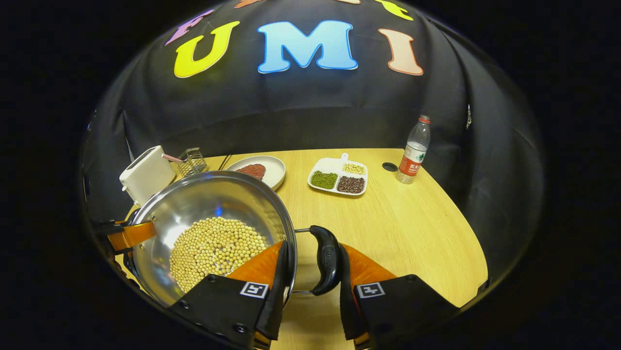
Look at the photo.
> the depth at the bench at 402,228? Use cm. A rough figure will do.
29 centimeters
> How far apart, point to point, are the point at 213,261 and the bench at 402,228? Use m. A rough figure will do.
0.37 meters
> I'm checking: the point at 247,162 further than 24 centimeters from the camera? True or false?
true
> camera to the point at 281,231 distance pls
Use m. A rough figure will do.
0.17 meters
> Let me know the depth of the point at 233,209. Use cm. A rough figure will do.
23 centimeters
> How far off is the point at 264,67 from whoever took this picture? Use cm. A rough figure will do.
40 centimeters
